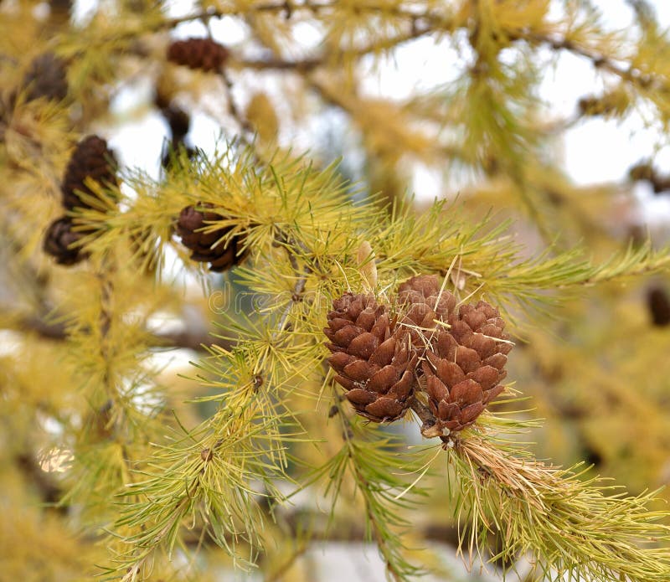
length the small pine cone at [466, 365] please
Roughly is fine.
About 1in, I think.
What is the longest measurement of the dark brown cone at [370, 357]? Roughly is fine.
I make the dark brown cone at [370, 357] about 1in.
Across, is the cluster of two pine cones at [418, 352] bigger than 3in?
no
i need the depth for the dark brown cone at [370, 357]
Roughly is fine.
I'd estimate 8in.
